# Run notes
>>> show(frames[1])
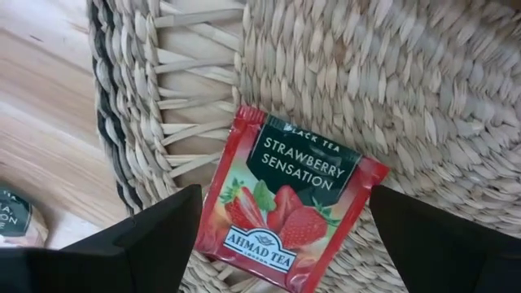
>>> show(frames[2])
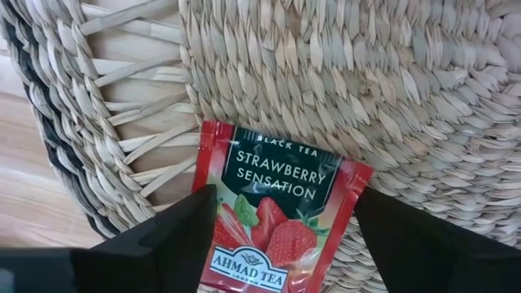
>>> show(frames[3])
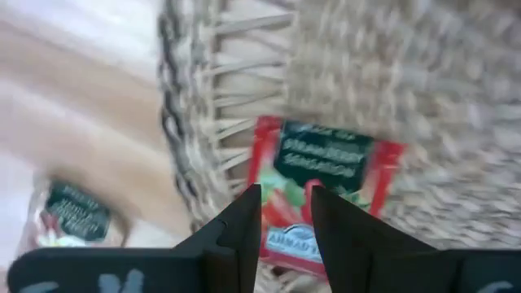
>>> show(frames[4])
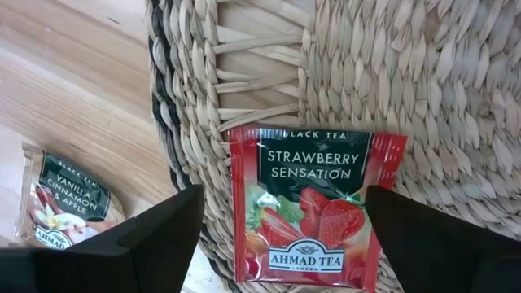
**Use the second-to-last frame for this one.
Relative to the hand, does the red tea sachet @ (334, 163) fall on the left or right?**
right

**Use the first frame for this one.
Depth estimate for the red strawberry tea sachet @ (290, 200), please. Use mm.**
107 millimetres

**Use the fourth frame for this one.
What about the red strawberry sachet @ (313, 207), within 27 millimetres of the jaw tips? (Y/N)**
Y

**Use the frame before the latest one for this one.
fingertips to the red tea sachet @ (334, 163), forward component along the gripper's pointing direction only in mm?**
12 millimetres

